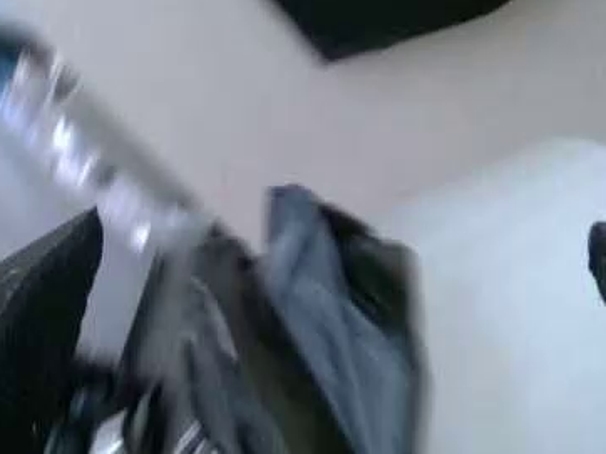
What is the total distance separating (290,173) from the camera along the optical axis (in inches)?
33.92

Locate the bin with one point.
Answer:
(554, 362)

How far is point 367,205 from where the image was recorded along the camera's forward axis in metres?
0.864

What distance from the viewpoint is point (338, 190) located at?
33.73 inches

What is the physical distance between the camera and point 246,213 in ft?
3.260
